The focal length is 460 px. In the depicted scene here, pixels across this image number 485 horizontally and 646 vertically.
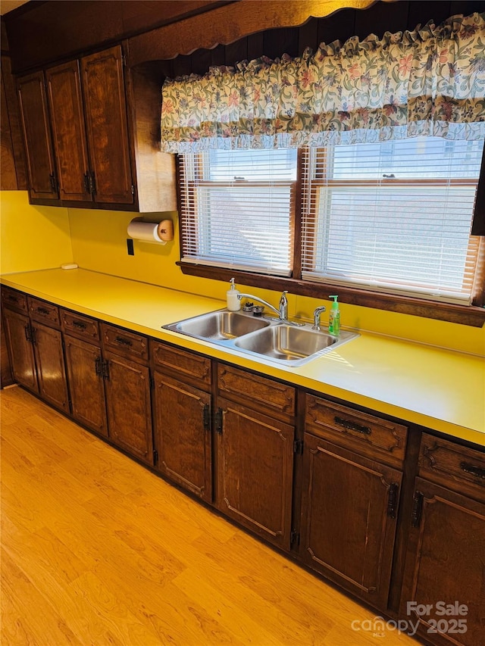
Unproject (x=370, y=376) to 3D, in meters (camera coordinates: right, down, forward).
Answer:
(0.48, 0.20, 1.71)

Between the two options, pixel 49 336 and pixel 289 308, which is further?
pixel 49 336

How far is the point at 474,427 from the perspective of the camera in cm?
136

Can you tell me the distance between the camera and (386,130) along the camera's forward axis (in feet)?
6.11

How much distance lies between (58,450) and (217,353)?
1536 millimetres

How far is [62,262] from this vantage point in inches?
154

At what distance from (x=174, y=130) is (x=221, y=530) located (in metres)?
2.14

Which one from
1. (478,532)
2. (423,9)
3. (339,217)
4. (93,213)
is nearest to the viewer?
(478,532)

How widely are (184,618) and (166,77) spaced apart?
8.82 feet

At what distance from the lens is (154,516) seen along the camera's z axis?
7.64ft

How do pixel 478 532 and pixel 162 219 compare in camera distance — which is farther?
pixel 162 219

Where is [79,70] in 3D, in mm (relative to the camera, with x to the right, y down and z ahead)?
(-975, -1518, 2740)

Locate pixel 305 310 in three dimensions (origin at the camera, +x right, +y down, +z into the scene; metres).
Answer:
(0.33, -0.06, 2.41)

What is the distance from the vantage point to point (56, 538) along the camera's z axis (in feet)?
7.20

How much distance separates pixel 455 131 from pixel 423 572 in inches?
62.6

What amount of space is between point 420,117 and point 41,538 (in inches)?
98.1

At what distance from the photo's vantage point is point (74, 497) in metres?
2.47

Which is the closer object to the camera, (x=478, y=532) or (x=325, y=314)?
(x=478, y=532)

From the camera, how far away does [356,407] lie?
161 centimetres

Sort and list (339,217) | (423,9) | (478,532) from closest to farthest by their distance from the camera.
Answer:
(478,532) → (423,9) → (339,217)

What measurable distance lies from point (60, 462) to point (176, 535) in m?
0.98

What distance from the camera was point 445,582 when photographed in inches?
59.8

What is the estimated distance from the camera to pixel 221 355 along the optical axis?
1995 mm
